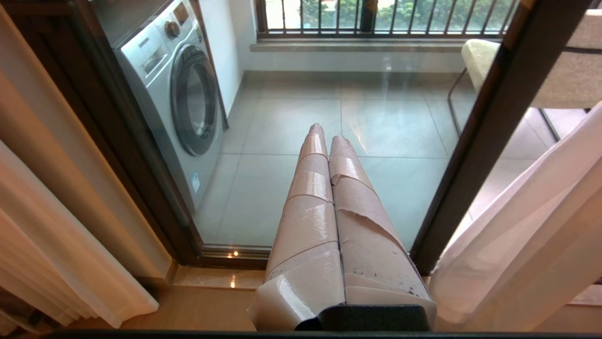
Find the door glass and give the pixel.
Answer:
[291,118]

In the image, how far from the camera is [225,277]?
1233mm

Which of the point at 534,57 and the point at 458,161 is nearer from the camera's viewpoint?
the point at 534,57

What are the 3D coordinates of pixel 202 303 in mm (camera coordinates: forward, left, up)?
(1176, 377, -498)

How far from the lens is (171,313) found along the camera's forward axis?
3.794ft

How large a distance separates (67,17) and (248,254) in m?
0.94

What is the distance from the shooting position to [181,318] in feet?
3.75

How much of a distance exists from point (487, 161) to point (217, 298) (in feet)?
3.39

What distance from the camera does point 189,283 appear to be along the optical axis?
122.4cm

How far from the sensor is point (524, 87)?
0.54 meters

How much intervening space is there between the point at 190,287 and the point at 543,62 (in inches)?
50.28

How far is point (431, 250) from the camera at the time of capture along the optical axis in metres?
1.07

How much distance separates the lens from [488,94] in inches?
22.85

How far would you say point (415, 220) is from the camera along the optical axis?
96.3cm

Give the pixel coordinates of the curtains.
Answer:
(521, 231)

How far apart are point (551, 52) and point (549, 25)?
0.164ft

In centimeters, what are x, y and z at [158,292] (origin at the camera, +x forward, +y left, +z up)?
(120.4, 56.2, -46.6)
